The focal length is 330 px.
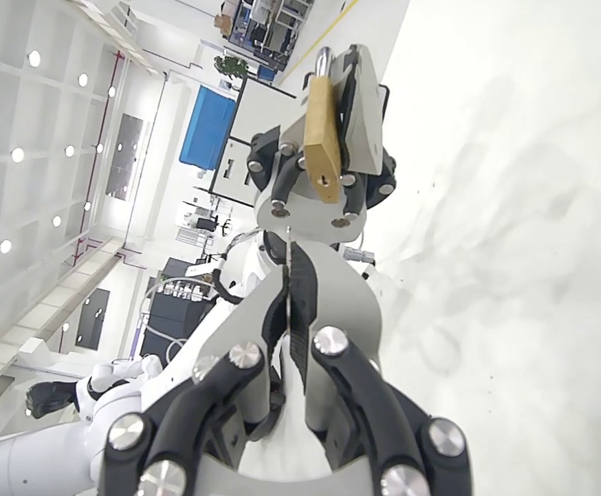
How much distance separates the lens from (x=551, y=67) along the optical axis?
24.6 centimetres

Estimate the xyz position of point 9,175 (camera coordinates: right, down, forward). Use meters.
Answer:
(-3.540, -0.917, 3.740)

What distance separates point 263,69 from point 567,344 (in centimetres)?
529.6

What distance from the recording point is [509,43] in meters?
0.290

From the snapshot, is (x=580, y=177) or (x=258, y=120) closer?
(x=580, y=177)

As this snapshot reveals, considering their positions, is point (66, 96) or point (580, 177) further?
point (66, 96)

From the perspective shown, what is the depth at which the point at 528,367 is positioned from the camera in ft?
0.668

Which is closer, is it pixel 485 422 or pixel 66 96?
pixel 485 422

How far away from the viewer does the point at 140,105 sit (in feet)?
17.659

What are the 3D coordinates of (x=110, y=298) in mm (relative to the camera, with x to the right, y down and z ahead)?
(-3100, 825, 5220)

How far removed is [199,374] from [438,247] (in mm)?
277

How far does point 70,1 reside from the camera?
12.318 feet

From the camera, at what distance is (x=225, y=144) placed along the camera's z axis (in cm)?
170.5

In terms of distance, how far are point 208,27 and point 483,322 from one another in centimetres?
494.6

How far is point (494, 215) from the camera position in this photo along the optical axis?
0.851 feet

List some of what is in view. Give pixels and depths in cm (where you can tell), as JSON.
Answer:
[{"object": "padlock", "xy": [324, 130], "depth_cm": 12.8}, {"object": "thin metal key", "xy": [287, 254]}]

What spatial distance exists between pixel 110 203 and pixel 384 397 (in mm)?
6356

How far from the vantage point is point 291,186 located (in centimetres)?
18.7
